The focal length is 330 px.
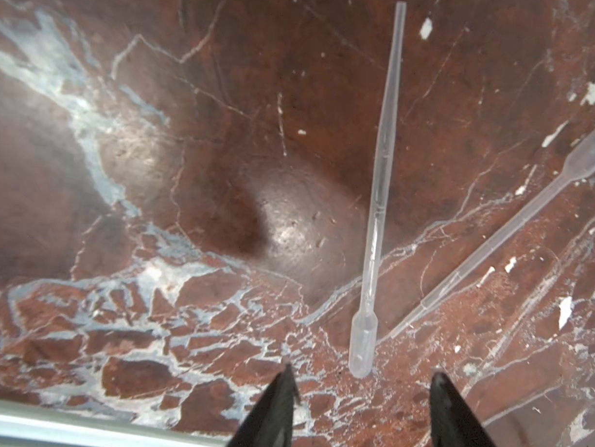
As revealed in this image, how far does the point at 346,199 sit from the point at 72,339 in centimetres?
10.2

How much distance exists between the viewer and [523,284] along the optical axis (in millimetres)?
161

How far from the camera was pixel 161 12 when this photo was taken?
0.085 meters

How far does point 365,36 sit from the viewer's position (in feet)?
0.302

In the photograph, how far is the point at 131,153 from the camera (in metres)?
0.100

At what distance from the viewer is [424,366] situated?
177 mm

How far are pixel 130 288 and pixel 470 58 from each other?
13.4 centimetres

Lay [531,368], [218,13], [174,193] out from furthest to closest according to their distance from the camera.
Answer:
[531,368] > [174,193] > [218,13]

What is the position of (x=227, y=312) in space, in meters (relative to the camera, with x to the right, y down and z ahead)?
(-0.025, 0.031, 0.134)

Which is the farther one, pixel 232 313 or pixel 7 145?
pixel 232 313

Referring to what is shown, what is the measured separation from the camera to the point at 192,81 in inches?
3.67

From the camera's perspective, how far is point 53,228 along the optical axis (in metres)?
0.108

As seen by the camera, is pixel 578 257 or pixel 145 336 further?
pixel 578 257

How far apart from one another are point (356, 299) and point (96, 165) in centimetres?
10.1

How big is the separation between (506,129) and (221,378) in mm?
151

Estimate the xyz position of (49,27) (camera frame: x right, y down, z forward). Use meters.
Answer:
(-0.055, -0.042, 0.084)

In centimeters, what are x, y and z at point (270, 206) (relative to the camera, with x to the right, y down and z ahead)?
(-0.8, -0.6, 11.4)

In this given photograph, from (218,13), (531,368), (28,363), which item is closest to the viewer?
(218,13)

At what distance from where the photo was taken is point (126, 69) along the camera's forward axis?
90mm

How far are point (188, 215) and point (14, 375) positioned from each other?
78 mm

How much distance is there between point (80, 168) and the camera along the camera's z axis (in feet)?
0.331

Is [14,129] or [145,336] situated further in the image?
[145,336]

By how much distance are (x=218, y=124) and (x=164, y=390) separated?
0.343 feet
